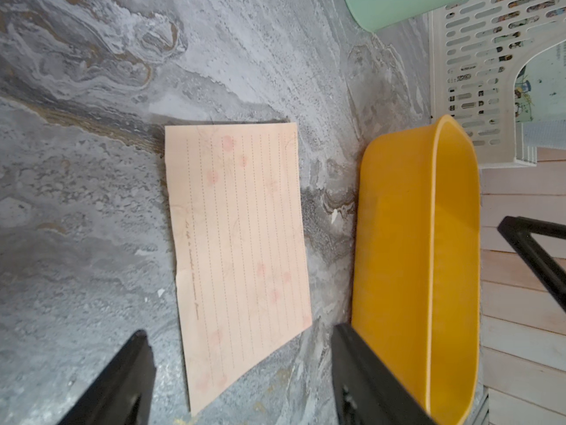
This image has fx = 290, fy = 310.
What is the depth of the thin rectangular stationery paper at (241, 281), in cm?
15.7
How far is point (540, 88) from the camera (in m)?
0.36
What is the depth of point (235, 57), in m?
0.18
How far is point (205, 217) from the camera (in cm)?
15.4
